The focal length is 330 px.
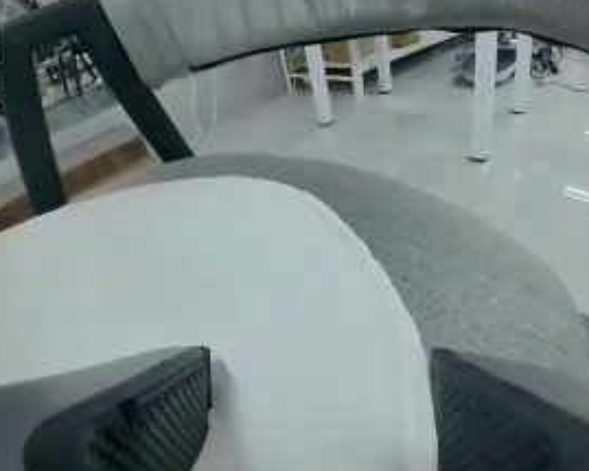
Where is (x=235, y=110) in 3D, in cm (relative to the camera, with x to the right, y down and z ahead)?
(-36.1, -73.9, 188.2)

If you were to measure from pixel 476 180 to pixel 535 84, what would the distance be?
1.115 metres

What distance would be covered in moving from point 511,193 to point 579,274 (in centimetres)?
32.9

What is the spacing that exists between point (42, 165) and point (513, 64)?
6.824 ft

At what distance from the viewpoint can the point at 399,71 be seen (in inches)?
77.21

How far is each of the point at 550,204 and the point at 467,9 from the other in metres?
0.838

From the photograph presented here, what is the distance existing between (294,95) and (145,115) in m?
1.778

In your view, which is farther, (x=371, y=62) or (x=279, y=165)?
(x=371, y=62)

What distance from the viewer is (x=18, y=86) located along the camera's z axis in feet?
0.824

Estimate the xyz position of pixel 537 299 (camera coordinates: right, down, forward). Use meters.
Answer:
(0.114, 0.033, 0.135)

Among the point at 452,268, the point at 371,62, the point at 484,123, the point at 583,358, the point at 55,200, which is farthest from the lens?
the point at 371,62

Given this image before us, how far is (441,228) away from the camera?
183 mm

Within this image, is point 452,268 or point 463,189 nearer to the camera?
point 452,268

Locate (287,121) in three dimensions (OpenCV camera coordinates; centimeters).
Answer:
(-3.7, -57.3, 161.1)

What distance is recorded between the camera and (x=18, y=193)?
1153 mm

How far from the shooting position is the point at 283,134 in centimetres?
149.7

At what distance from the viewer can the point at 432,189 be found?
95.0 centimetres

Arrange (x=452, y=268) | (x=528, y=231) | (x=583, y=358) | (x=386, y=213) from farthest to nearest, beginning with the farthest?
(x=528, y=231) > (x=386, y=213) > (x=452, y=268) > (x=583, y=358)

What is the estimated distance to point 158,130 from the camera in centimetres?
36.7

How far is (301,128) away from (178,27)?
1248mm

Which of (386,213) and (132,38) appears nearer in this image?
(386,213)

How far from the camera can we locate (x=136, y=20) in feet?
0.949

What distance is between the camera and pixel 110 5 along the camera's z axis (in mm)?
273
